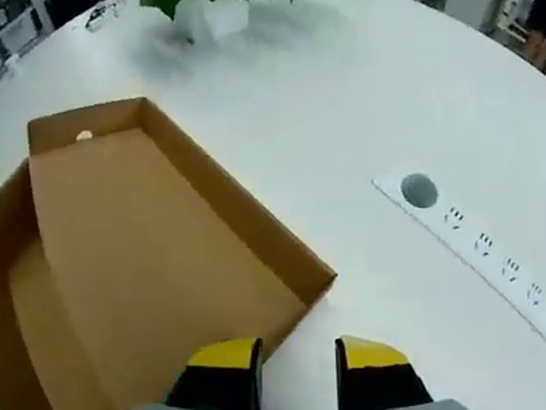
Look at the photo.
Q: How far does the point at 450,247 lie from the point of view of this shot in cm? Just the number.
A: 22.4
Q: Could you estimate how far the socket strip at 477,240 is from the camera in cm? Just the number.
A: 22.3
Q: farther from camera: the point at 517,263 or the point at 498,24?
A: point at 498,24
